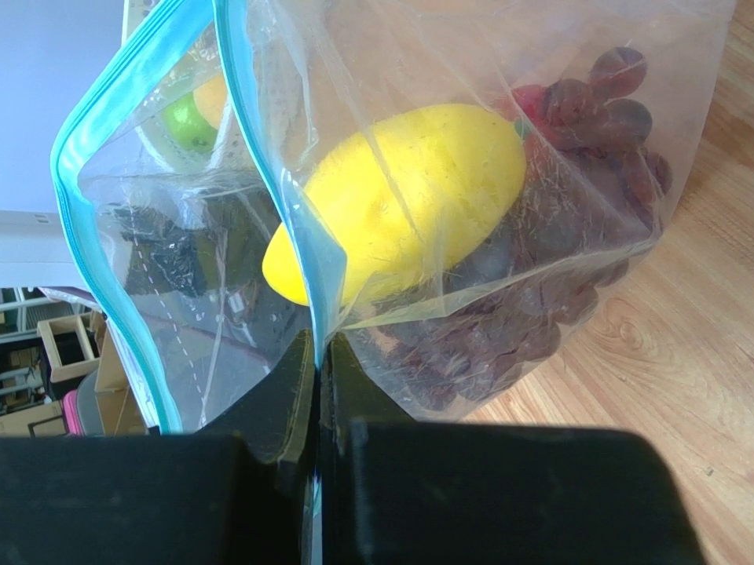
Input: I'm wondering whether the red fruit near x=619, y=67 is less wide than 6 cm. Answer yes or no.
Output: Yes
